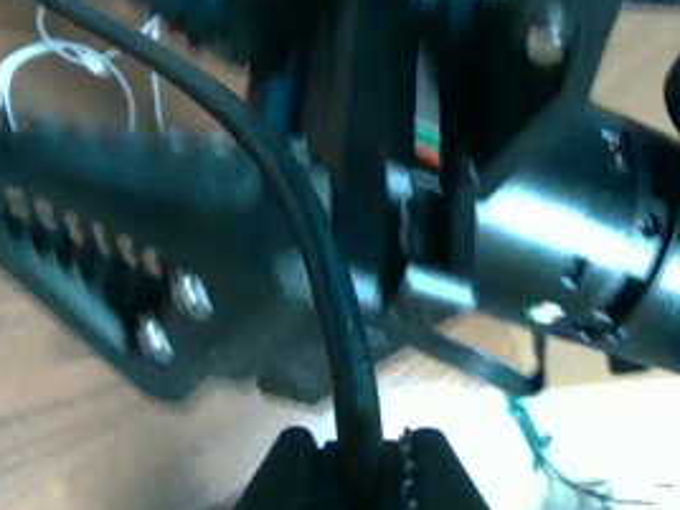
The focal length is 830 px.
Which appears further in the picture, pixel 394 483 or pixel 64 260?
pixel 64 260

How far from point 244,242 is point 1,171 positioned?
0.04 m

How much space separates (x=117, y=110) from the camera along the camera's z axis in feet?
2.11

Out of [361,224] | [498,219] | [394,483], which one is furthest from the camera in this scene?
[498,219]

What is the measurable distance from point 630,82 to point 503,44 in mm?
768

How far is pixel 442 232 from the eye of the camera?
14.9 centimetres

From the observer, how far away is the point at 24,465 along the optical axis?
54.9 centimetres

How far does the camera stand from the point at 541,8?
0.12 metres

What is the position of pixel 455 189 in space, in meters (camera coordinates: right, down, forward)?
(0.021, -0.012, 0.150)

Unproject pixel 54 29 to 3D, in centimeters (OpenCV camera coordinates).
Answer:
(-21.4, -17.0, 61.1)

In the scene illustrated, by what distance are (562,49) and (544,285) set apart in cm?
6.1

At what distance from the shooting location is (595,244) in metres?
0.17

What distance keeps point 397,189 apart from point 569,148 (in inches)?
1.83

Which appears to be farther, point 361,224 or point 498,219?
point 498,219

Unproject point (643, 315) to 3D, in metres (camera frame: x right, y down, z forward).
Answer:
(0.067, 0.013, 0.180)

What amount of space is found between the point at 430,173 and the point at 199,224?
1.81 inches

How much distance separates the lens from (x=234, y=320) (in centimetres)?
13.4

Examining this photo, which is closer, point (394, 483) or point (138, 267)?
point (394, 483)

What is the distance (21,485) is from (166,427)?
11.6 centimetres

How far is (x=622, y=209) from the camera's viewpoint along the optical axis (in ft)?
0.56

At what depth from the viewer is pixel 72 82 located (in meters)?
0.62

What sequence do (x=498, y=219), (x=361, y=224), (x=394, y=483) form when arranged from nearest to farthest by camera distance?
(x=394, y=483)
(x=361, y=224)
(x=498, y=219)

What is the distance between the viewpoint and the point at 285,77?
7.80 inches
